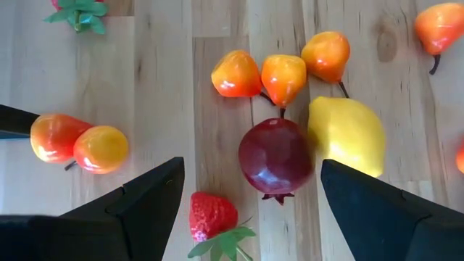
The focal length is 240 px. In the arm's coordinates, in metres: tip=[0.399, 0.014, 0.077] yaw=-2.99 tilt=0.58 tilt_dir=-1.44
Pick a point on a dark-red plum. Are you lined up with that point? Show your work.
Dark-red plum: at (275, 157)
Spot straight below the gripper: (250, 175)
Gap right in the image ≈ 0.014 m
Gap up in the image ≈ 0.009 m
Image right, in the arm's axes = (cos(yaw), sin(yaw)) = (cos(-2.99), sin(-2.99)) = (-0.989, -0.151)
Image up, in the arm's axes = (-sin(yaw), cos(yaw)) = (0.151, -0.989)
Move = gap right × image right + gap up × image up = 0.014 × (-0.989, -0.151) + 0.009 × (0.151, -0.989) = (-0.012, -0.011) m
Goal = tip + move = (0.399, 0.014) + (-0.012, -0.011) = (0.387, 0.003) m
Distance to move = √((-0.012)² + (-0.011)²) = 0.016 m
Lined up (within 0.02 m)? 0.016 < 0.02, so yes
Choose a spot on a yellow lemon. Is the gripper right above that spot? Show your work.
Yellow lemon: at (347, 134)
Spot straight below the gripper: (250, 175)
Gap right in the image ≈ 0.057 m
Gap up in the image ≈ 0.024 m
Image right, in the arm's axes = (cos(yaw), sin(yaw)) = (cos(-2.99), sin(-2.99)) = (-0.989, -0.151)
Image up, in the arm's axes = (-sin(yaw), cos(yaw)) = (0.151, -0.989)
Move = gap right × image right + gap up × image up = 0.057 × (-0.989, -0.151) + 0.024 × (0.151, -0.989) = (-0.053, -0.032) m
Goal = tip + move = (0.399, 0.014) + (-0.053, -0.032) = (0.346, -0.018) m
Distance to move = √((-0.053)² + (-0.032)²) = 0.062 m
Lined up (within 0.02 m)? 0.062 ≥ 0.02, so no
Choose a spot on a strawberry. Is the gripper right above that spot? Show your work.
Strawberry: at (212, 217)
Spot straight below the gripper: (250, 175)
Gap right in the image ≈ -0.024 m
Gap up in the image ≈ -0.025 m
Image right, in the arm's axes = (cos(yaw), sin(yaw)) = (cos(-2.99), sin(-2.99)) = (-0.989, -0.151)
Image up, in the arm's axes = (-sin(yaw), cos(yaw)) = (0.151, -0.989)
Move = gap right × image right + gap up × image up = -0.024 × (-0.989, -0.151) + (-0.025) × (0.151, -0.989) = (0.020, 0.028) m
Goal = tip + move = (0.399, 0.014) + (0.020, 0.028) = (0.419, 0.042) m
Distance to move = √(0.020² + 0.028²) = 0.034 m
Lined up (within 0.02 m)? 0.034 ≥ 0.02, so no
